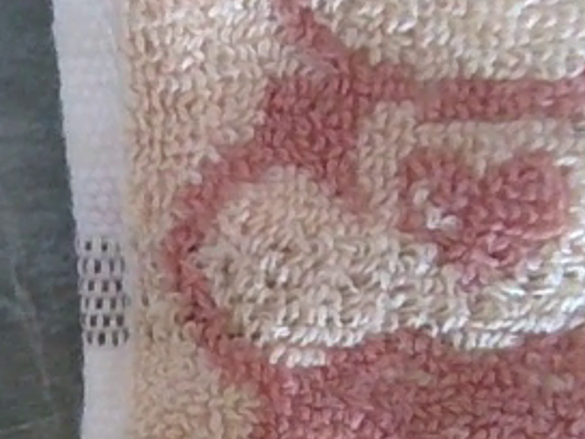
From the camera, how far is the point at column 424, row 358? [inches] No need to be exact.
3 inches
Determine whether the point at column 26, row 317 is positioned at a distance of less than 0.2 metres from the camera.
Yes
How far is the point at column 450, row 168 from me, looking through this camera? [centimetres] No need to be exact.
8 centimetres
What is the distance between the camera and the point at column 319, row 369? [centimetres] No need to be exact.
8 centimetres
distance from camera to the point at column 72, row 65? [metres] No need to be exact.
0.08 metres
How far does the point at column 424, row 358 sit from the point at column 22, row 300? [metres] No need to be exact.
0.04 metres
